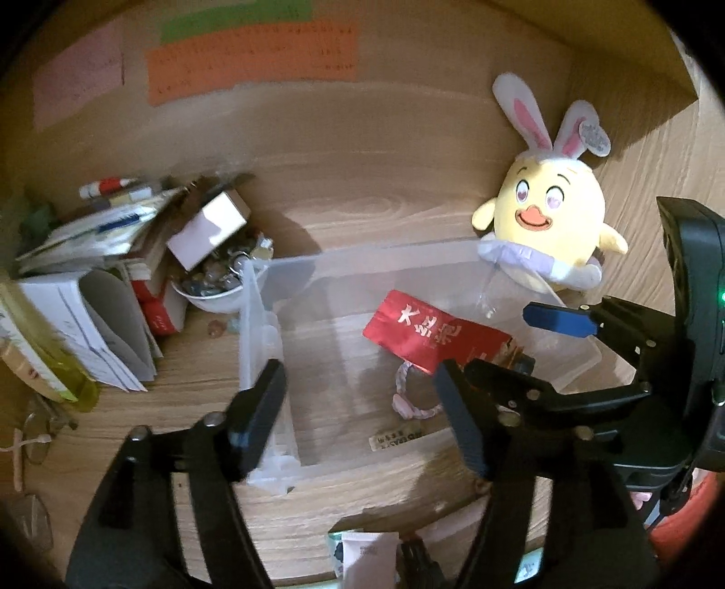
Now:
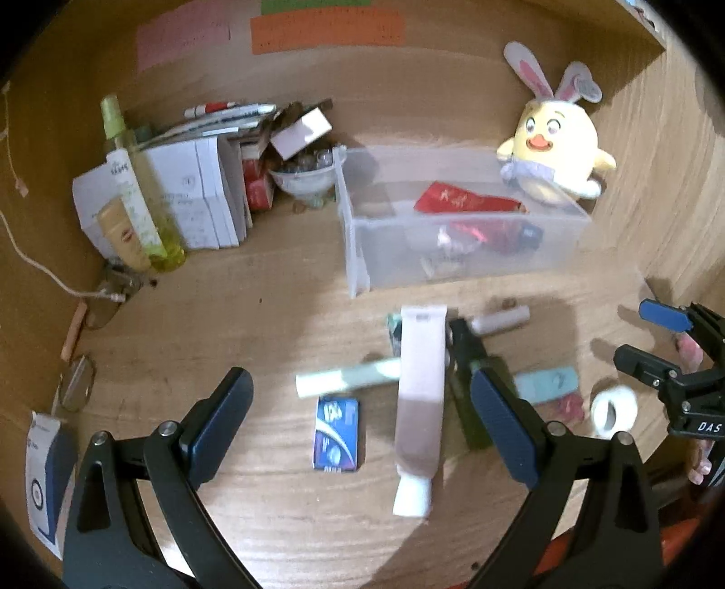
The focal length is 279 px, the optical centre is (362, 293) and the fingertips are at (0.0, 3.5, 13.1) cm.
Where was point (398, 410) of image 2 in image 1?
out of view
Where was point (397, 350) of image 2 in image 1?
[340, 570]
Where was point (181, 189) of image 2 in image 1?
[67, 331]
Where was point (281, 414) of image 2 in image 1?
out of view
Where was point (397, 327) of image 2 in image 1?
[338, 548]
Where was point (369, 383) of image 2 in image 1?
out of view
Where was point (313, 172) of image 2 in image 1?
[221, 294]
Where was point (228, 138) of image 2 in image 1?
[106, 260]
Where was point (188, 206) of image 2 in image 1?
[81, 349]
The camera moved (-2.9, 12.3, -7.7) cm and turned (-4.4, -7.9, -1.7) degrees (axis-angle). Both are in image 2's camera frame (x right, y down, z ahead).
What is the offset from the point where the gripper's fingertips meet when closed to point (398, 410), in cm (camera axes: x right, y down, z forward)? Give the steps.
Match in image 1: out of view, so can't triangulate
Depth by eye ≈ 15.6 cm
Right of the camera ≈ 2.2 cm
Down from the camera ≈ 7.0 cm
From the fingertips = (right, down, depth) - fingertips = (2.2, 7.0, 15.6) - (0.0, 3.5, 13.1) = (2.2, 3.5, 2.5) cm
Would closing now pinch that exact spot? no
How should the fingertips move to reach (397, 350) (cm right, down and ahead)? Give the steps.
Match in image 1: (340, 570)
Lens distortion: too large to triangulate
Depth by eye ≈ 19.9 cm
Right of the camera ≈ 2.6 cm
Down from the camera ≈ 4.2 cm
From the fingertips = (right, down, depth) - fingertips = (2.6, 4.2, 19.9) - (0.0, 3.5, 13.1) = (2.6, 0.7, 6.8) cm
Would closing now pinch that exact spot? no
